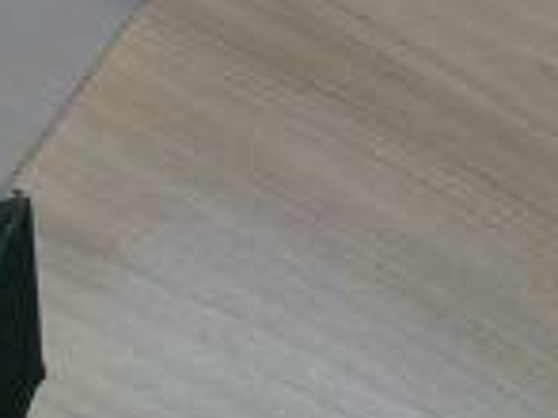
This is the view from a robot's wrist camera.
Q: Give the depth of the point at [187, 328] relative to the camera.
1) 18.8 centimeters
2) 12.3 centimeters
A: 1
Q: Is the point at [423, 55] or is the point at [146, 355] the farther one from the camera?
1) the point at [146, 355]
2) the point at [423, 55]
A: 2
Q: I want to know how far the point at [332, 298] is from the camera.
1) 11.7 centimeters
2) 19.3 centimeters
A: 2
Q: Estimate the distance from the camera to the point at [419, 150].
1) 21.0 centimeters
2) 44.1 centimeters
3) 92.8 centimeters
4) 195.3 centimeters
A: 1
Q: Taking depth into account, what's the distance between the point at [187, 328] and the point at [423, 55]?
1) 2.3 centimeters
2) 9.6 centimeters
3) 4.7 centimeters
4) 19.4 centimeters
A: 2
Q: What's the range from the camera to the point at [335, 138]?
1) 36.9 centimeters
2) 11.8 centimeters
3) 20.9 centimeters
A: 3
Q: i need the depth for the point at [279, 381]
1) 4.4 centimeters
2) 9.0 centimeters
3) 38.0 centimeters
4) 18.5 centimeters
A: 4
